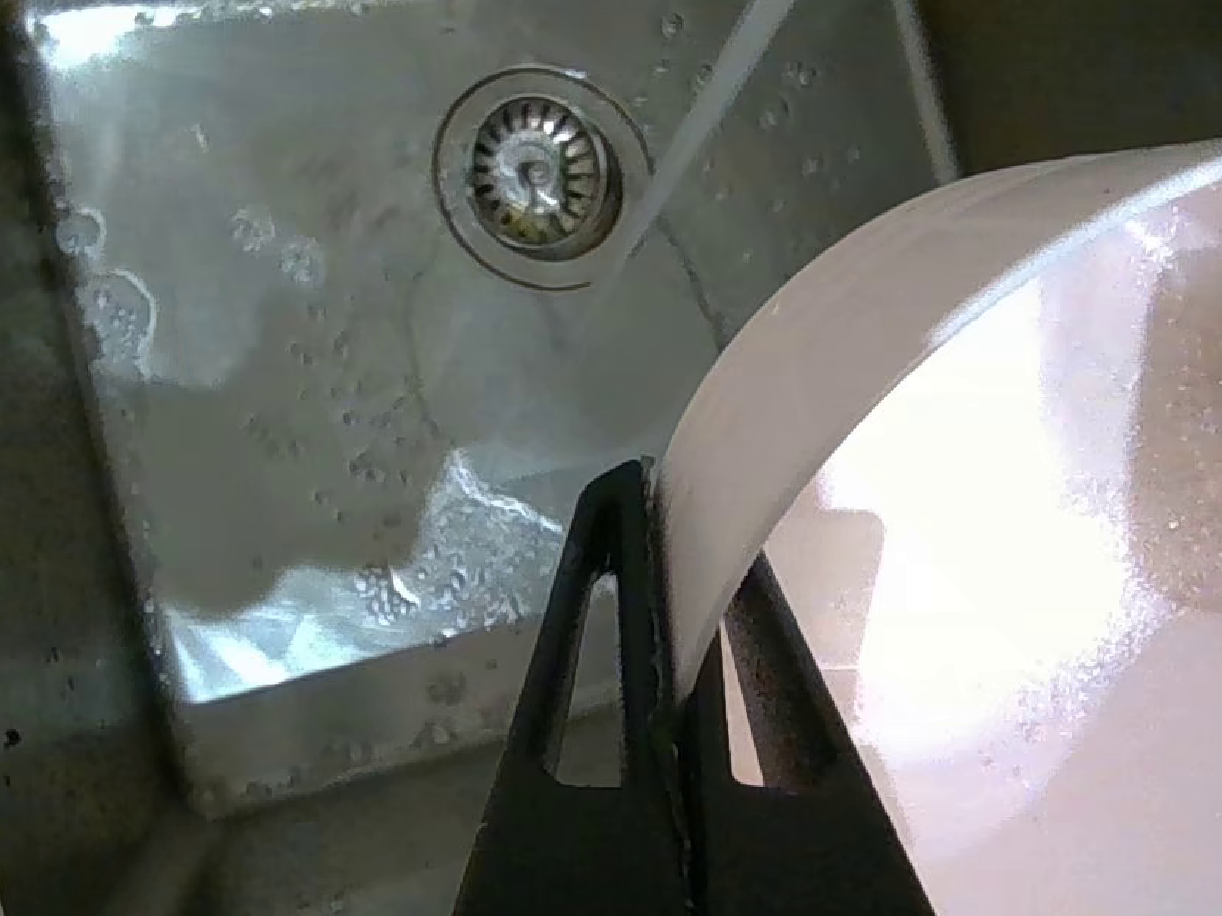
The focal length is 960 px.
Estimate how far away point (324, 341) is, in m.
0.474
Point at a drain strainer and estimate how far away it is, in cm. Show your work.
Pixel: (544, 166)
Edges: (482, 263), (584, 81)
Size in the image = sqrt((584 - 482)^2 + (263 - 81)^2) = 209 px
Physical size: about 11.4 cm
Depth = focal length * physical size / size in the image = 960 * 11.4 / 209 = 52.4 cm
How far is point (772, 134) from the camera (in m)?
0.522
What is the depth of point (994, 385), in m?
0.163
